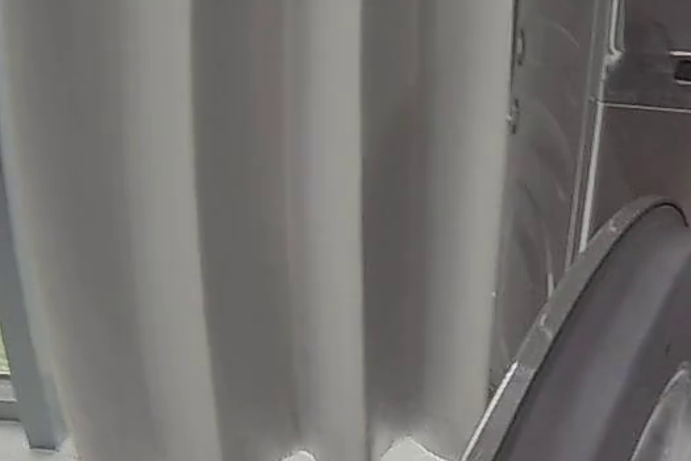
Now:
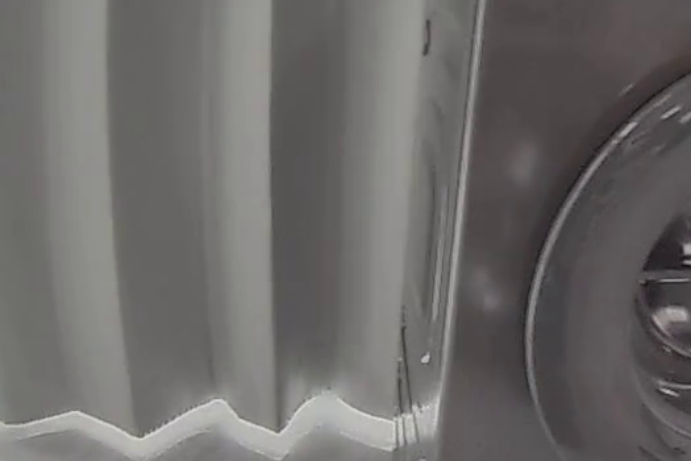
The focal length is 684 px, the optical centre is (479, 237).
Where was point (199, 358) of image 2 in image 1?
[285, 412]
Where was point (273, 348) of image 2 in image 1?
[362, 403]
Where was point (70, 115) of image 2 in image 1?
[159, 186]
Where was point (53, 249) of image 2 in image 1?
[144, 311]
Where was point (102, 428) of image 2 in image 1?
out of view
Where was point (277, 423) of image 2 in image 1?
out of view
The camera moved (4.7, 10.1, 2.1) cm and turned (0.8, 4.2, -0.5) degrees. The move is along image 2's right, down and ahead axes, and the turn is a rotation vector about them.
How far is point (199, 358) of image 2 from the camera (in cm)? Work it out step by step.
Match in image 1: (285, 412)
Lens distortion: too large to triangulate
Depth by eye ≈ 102.5 cm
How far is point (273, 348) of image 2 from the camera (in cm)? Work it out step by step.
Match in image 1: (362, 403)
Lens distortion: too large to triangulate
Depth by eye ≈ 98.9 cm
